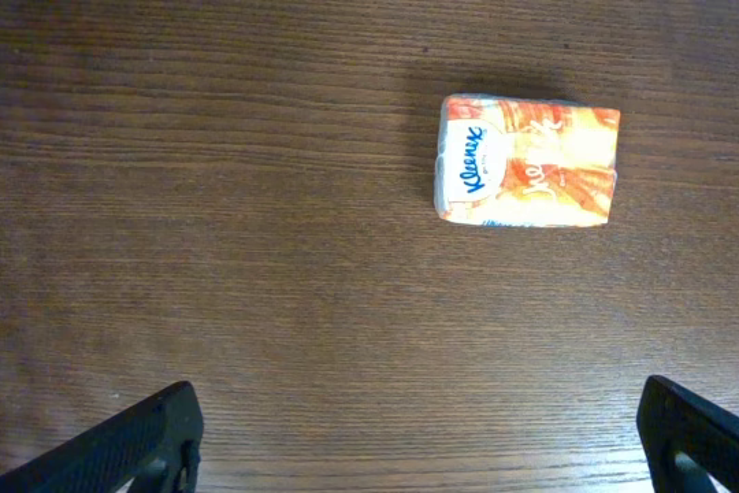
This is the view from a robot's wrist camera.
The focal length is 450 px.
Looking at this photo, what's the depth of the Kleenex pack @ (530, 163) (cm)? It's roughly 18.8cm from the lens.
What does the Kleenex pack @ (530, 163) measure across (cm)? I'd say 5.3cm.
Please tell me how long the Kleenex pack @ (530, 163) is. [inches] 3.0in.
